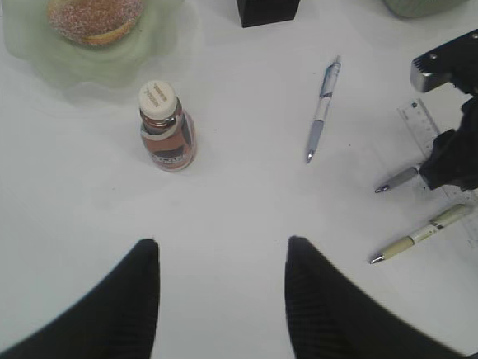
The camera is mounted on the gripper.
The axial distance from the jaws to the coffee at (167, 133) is 26.2 cm.
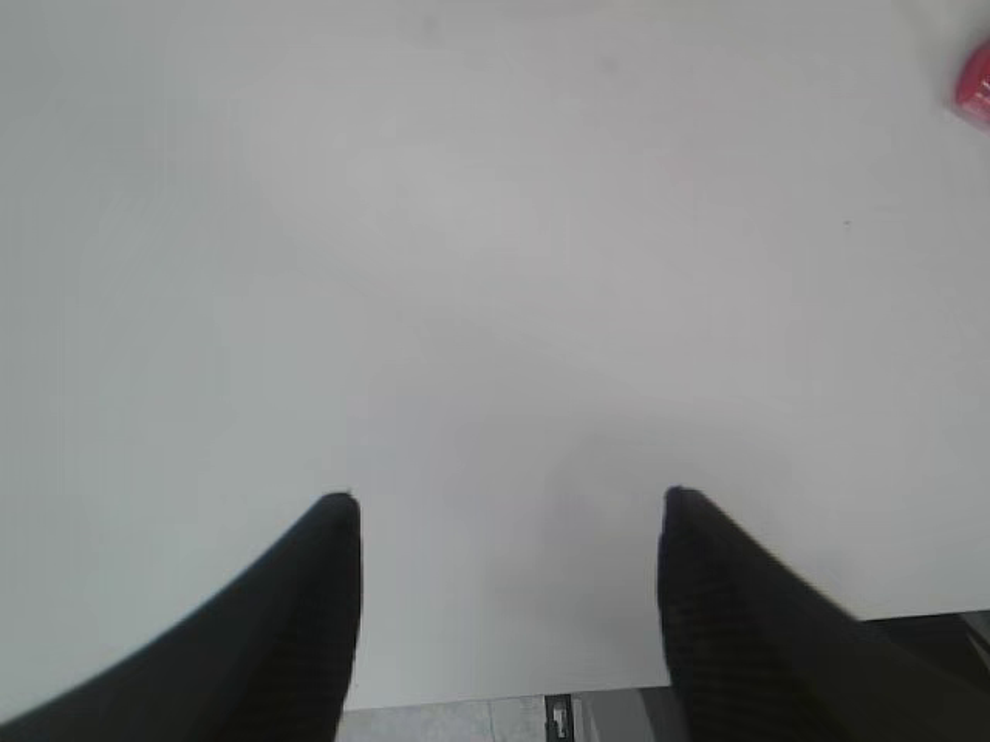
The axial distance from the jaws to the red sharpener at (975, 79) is 23.9 cm.
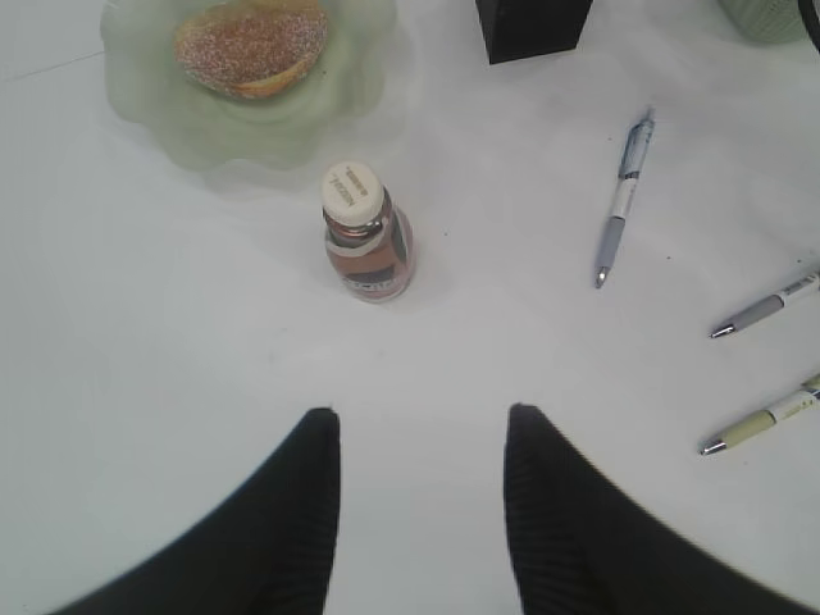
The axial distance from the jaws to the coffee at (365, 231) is 22.8 cm.
